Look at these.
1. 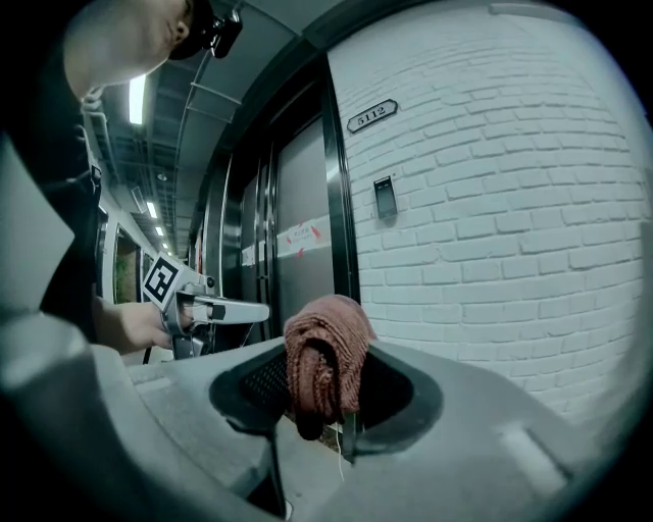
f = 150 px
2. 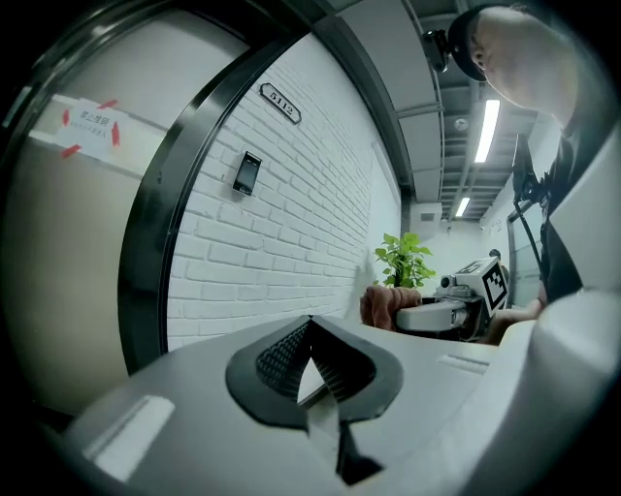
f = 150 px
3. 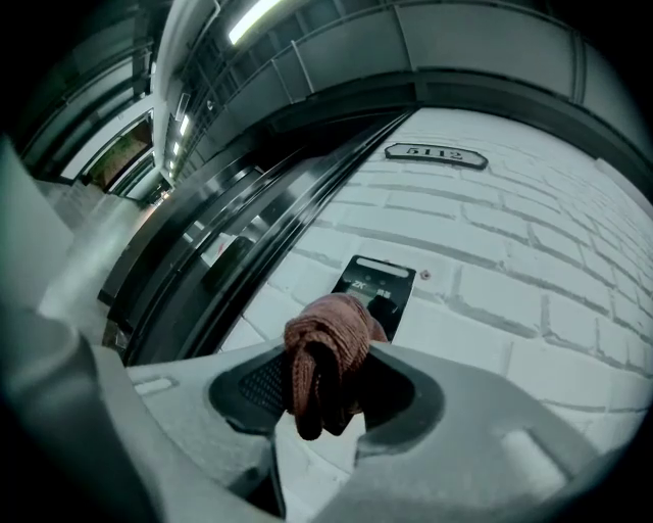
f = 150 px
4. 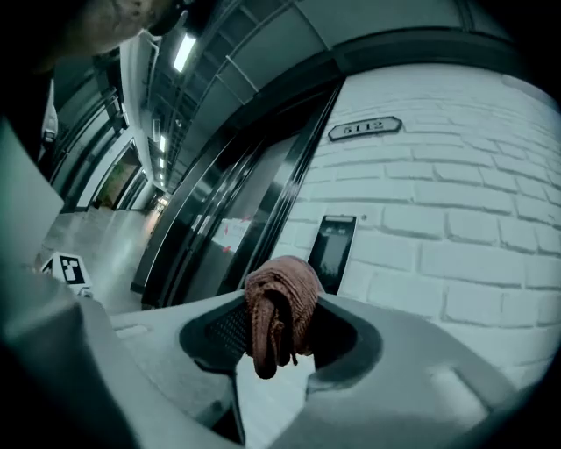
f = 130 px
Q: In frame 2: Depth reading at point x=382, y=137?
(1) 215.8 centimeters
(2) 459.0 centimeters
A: 1
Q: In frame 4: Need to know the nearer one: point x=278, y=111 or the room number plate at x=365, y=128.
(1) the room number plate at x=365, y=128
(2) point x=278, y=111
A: 1
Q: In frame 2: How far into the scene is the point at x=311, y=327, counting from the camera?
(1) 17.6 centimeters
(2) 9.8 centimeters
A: 2
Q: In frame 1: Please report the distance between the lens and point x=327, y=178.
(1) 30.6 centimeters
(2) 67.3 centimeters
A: 2
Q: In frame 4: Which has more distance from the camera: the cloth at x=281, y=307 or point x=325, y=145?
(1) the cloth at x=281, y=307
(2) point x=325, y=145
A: 2
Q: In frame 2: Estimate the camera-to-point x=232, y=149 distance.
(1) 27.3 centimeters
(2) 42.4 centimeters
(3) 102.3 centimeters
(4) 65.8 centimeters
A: 2
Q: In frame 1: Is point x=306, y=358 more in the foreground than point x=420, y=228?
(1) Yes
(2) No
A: 1
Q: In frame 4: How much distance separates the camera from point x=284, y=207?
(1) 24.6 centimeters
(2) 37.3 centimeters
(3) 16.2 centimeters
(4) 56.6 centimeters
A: 2
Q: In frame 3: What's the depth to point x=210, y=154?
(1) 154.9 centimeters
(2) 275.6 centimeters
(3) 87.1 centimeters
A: 2
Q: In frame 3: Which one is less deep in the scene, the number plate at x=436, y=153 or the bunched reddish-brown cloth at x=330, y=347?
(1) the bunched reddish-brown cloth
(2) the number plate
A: 1
